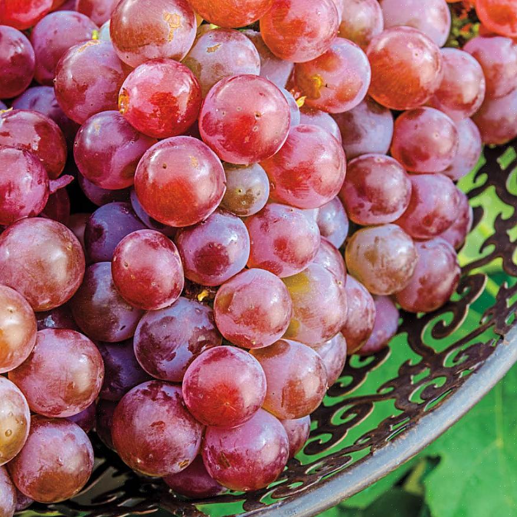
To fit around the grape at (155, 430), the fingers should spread 2 cm.
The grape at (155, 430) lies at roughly 20 cm from the camera.
